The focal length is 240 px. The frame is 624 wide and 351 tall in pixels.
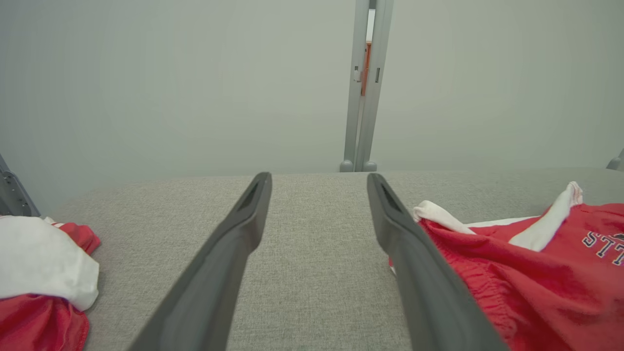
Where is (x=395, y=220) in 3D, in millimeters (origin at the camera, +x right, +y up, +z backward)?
(29, -18, -81)

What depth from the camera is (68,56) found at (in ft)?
1.70

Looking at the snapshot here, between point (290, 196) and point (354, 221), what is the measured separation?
0.308 ft

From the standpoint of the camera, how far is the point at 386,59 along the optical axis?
570 millimetres

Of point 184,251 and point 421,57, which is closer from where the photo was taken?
point 184,251

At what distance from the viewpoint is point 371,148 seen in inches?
26.87

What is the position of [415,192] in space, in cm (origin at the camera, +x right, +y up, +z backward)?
(14.7, -3.5, -33.6)

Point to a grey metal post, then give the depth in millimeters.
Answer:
[374, 97], 615 millimeters

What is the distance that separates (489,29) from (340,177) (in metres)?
0.53

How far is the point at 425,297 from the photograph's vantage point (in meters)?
0.06

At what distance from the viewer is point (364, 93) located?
24.13 inches

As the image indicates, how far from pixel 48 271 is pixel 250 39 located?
526 millimetres

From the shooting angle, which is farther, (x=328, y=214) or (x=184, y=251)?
(x=328, y=214)

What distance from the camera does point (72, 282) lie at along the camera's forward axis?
0.576ft

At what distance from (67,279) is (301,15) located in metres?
0.57

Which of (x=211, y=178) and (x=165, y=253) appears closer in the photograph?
(x=165, y=253)

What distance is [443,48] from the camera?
1.844 ft

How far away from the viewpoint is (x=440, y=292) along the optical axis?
59 mm

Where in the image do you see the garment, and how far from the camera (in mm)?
(526, 273), 164 mm
